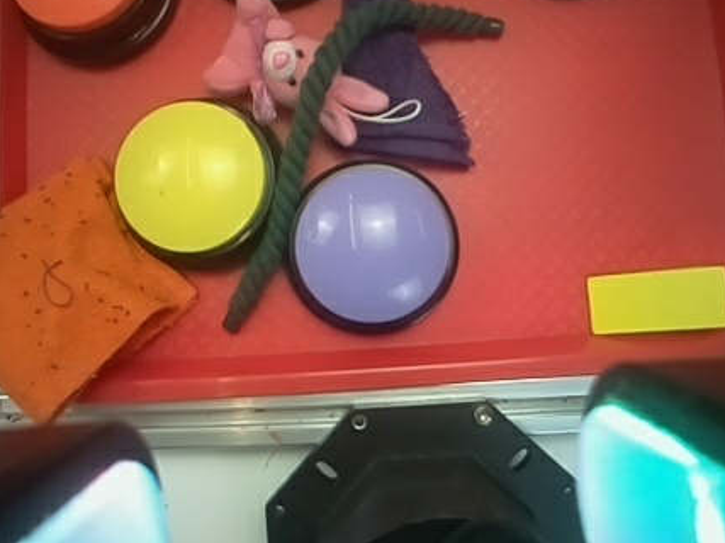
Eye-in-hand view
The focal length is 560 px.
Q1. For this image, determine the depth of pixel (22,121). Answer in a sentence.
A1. It's about 0.293 metres away.

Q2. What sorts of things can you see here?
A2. Round buttons, rope, cloths, plush toy, yellow block, red tray

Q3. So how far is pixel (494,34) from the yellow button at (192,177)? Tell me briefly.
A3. Approximately 0.172 metres.

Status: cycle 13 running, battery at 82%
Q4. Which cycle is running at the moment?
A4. Cycle 13 is running.

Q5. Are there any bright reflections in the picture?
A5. Yes, glare on the shiny domes

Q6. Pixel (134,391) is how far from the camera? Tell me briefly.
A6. Estimated at 0.279 metres.

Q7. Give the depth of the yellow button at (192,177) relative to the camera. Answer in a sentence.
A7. I'd say 0.259 metres.

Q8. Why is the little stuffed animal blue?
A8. The little stuffed animal is actually pink, not blue.

